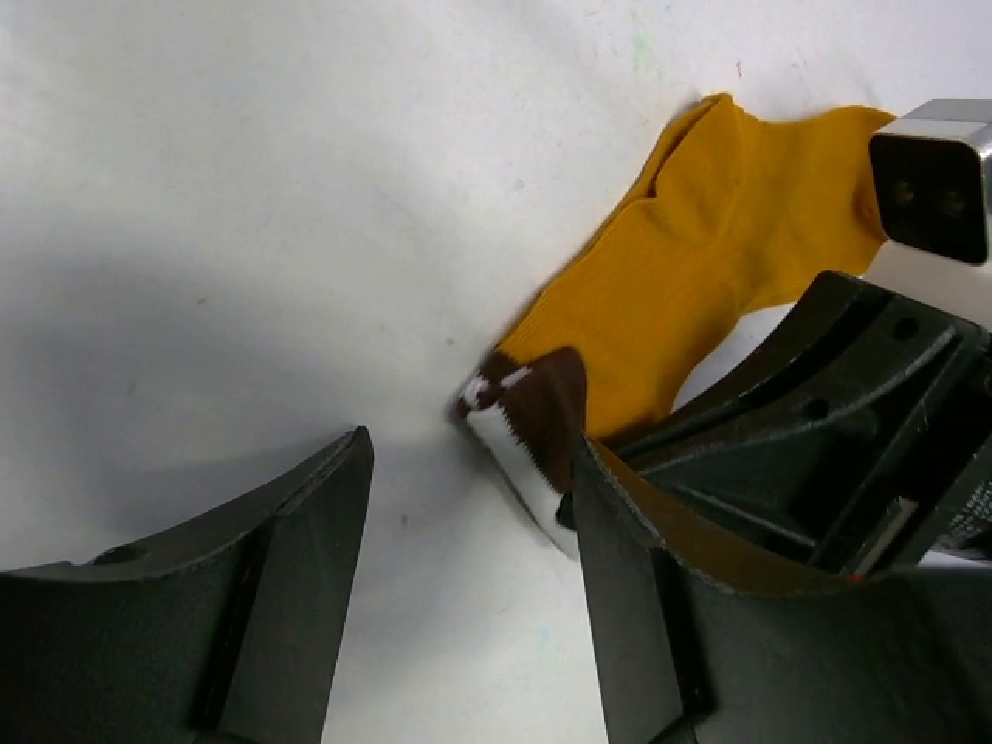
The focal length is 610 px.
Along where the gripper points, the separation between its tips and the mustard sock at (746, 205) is 12.7 centimetres.
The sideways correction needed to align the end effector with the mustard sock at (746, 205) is 10.6 centimetres to the right.
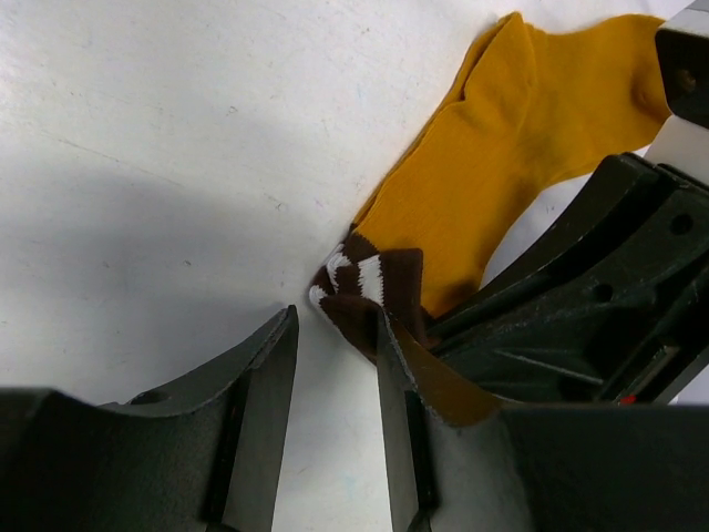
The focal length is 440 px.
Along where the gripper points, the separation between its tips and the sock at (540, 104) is 12.9 centimetres.
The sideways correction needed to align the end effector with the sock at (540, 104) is 10.2 centimetres to the right.
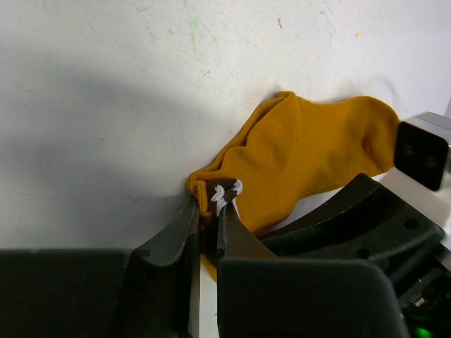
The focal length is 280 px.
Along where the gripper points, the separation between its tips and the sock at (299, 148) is 6.2 centimetres.
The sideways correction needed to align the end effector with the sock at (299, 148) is 6.1 centimetres to the right.
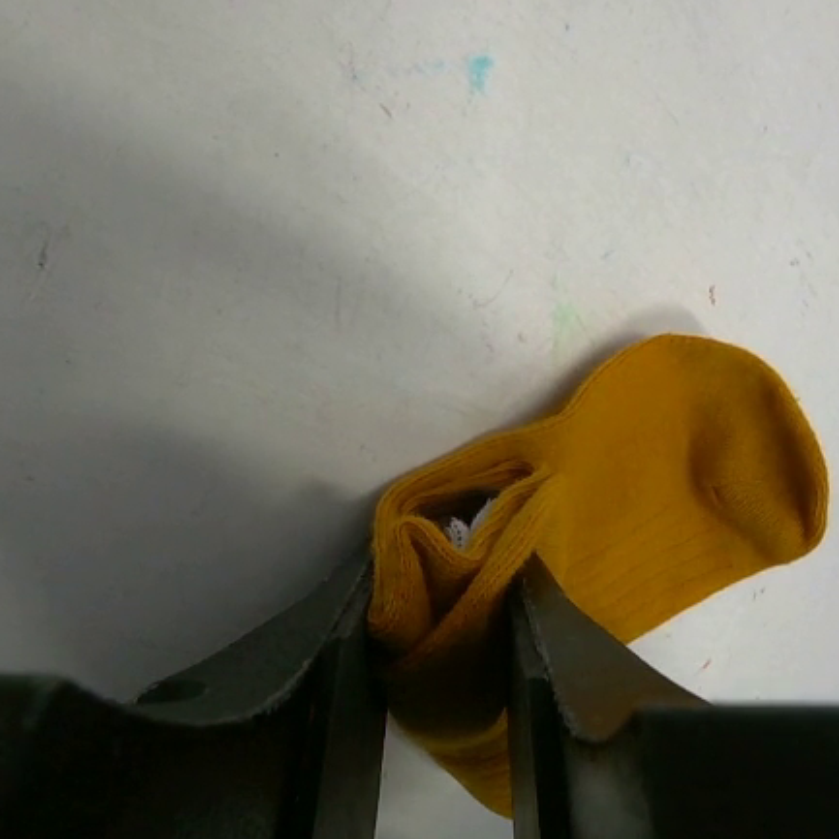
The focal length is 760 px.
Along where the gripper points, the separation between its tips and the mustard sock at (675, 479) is 4.3 centimetres.
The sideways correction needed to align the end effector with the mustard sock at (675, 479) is 5.6 centimetres to the right.
